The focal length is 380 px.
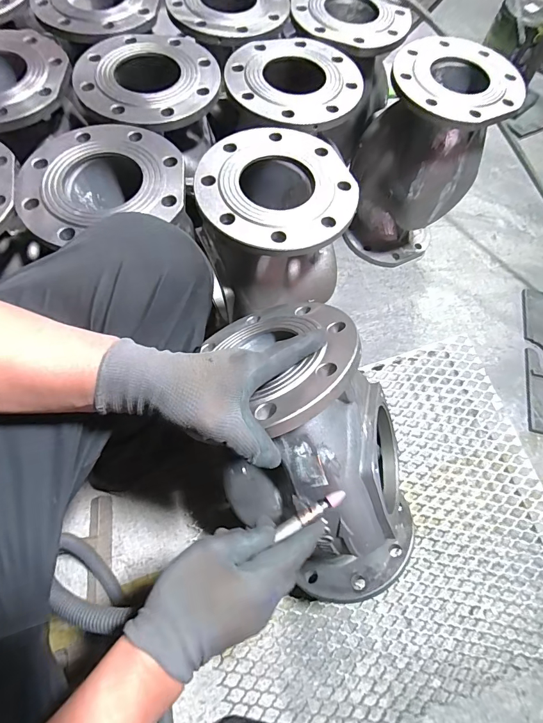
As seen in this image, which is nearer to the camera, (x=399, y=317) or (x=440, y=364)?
(x=440, y=364)

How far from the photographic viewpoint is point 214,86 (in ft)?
1.86

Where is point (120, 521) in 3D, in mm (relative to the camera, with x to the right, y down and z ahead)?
(-264, 279, 665)

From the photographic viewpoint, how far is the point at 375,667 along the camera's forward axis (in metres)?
0.61

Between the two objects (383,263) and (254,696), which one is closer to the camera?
(254,696)

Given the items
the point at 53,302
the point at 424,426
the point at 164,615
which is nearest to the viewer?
the point at 164,615

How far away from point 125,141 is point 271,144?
0.654 ft

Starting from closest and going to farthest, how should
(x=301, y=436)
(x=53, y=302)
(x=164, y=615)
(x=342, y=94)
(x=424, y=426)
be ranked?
(x=164, y=615) < (x=53, y=302) < (x=301, y=436) < (x=342, y=94) < (x=424, y=426)

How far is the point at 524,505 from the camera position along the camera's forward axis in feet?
2.19

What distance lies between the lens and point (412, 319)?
2.793 feet

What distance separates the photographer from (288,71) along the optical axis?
1.938 ft

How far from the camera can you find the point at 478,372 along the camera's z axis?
733 millimetres

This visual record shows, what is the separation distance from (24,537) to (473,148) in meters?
0.83

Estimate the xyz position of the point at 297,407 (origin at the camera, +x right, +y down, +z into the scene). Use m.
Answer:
(0.022, 0.040, 0.329)

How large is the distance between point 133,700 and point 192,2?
2.984 feet

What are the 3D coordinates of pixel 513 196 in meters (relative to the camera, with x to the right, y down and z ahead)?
(0.644, -0.441, 1.013)

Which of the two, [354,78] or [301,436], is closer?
[301,436]

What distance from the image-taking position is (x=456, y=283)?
2.931 ft

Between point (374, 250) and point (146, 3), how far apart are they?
2.044 ft

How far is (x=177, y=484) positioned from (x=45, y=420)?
39.4cm

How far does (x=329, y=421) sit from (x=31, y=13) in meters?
0.79

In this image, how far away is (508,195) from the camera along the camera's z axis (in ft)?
3.32

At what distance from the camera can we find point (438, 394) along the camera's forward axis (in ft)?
2.43
